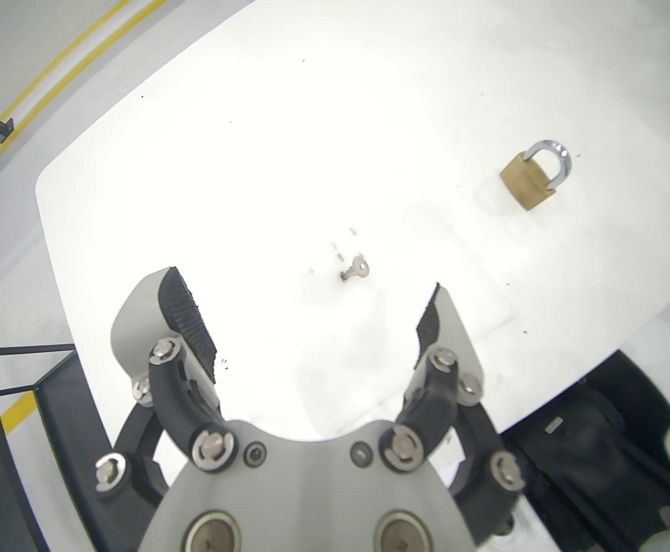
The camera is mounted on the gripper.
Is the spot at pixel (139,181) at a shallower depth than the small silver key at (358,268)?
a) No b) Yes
a
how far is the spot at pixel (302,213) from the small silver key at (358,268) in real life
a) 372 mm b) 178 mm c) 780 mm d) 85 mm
d
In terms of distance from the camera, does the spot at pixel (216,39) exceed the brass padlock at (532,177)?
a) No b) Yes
b
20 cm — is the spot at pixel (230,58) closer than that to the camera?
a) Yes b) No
b
